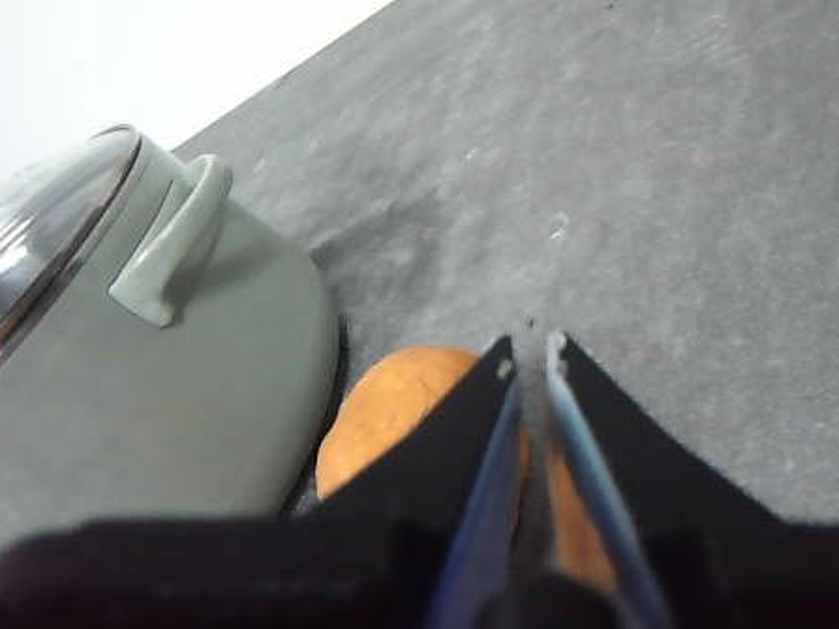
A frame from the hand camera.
gripper has to go left to reach the lid located at (x=0, y=256)? (yes/no) -> yes
Depth to the lid located at (x=0, y=256), please. Use cm. -> 42.6
